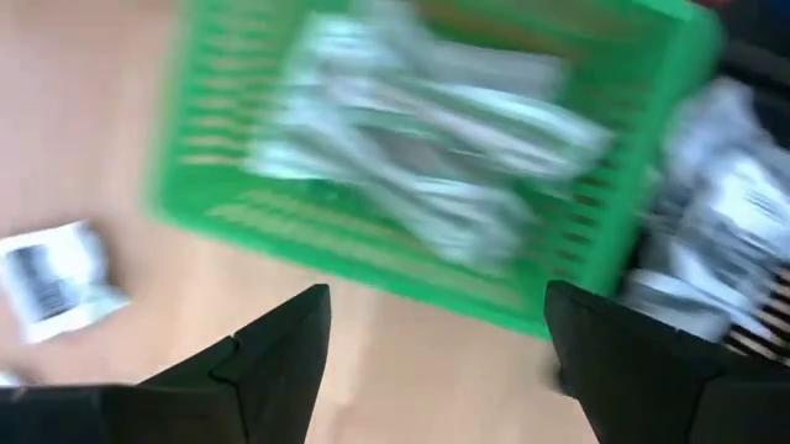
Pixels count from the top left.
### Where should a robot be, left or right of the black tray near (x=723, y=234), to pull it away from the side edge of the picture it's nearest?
left

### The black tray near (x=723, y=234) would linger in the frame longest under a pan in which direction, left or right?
right

